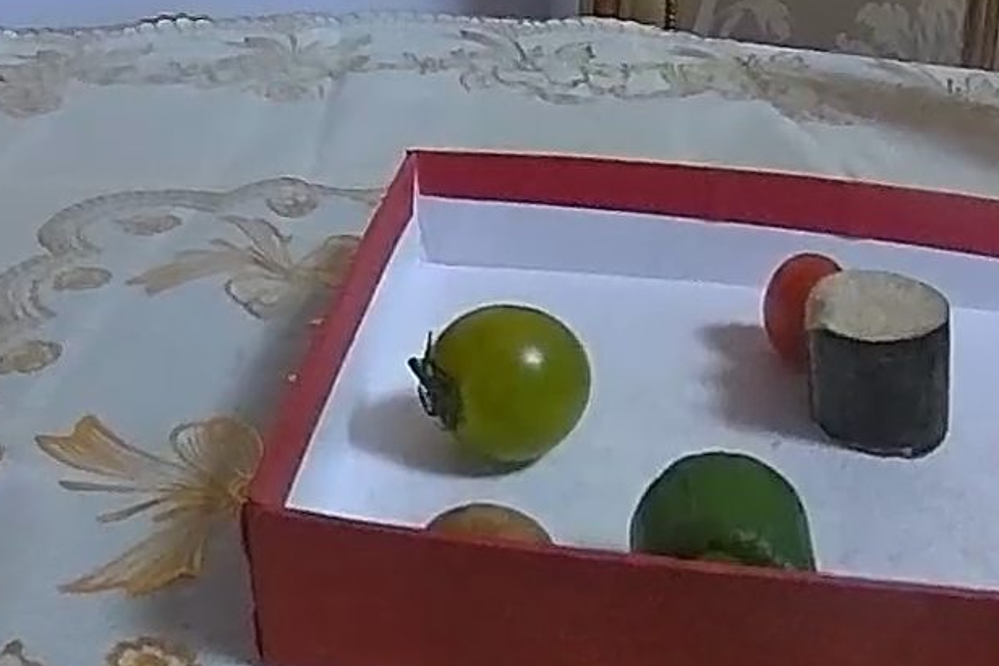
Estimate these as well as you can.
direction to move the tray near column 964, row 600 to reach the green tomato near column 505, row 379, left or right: left
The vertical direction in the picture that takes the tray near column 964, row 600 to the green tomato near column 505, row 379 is up.
